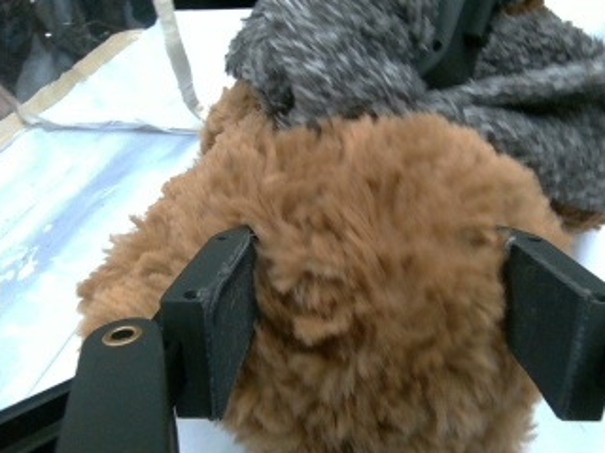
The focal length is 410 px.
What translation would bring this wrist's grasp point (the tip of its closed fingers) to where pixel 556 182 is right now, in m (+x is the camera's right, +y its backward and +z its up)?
(0.060, -0.009, 0.021)

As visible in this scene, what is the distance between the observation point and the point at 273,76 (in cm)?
11.2

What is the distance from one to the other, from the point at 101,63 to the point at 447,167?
46.6cm

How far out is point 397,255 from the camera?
0.077 m

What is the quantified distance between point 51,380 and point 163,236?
6.44 inches

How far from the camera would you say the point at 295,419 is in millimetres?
81

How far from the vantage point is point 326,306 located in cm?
7.8

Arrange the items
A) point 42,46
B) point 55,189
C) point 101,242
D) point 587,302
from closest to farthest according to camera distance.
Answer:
point 587,302, point 101,242, point 55,189, point 42,46

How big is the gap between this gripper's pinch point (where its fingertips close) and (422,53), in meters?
0.061

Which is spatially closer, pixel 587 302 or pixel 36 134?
pixel 587 302

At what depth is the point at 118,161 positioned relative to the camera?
33.3 cm

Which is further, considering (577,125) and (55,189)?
(55,189)

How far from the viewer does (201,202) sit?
98 mm

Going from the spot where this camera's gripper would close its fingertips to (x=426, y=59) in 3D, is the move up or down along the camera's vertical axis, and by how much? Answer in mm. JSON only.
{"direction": "up", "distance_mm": 56}

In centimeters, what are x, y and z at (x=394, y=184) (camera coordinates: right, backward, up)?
(1.8, -8.1, 0.9)

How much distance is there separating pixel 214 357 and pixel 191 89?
0.899 ft

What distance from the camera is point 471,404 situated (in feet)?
0.251

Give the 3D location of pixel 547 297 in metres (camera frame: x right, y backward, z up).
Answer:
(0.041, -0.066, -0.012)

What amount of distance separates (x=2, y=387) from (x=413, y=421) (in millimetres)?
226

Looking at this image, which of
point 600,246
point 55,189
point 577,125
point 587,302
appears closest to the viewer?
point 587,302

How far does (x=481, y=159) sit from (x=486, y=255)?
0.021 metres

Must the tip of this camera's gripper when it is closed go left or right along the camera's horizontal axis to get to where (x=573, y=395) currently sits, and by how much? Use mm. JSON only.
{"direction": "right", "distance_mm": 23}

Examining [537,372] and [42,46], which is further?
[42,46]

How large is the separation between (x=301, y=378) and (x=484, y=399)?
0.036 m

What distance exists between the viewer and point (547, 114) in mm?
119

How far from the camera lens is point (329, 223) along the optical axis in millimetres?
82

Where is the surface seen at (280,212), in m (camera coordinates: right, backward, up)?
(-0.004, -0.087, 0.003)
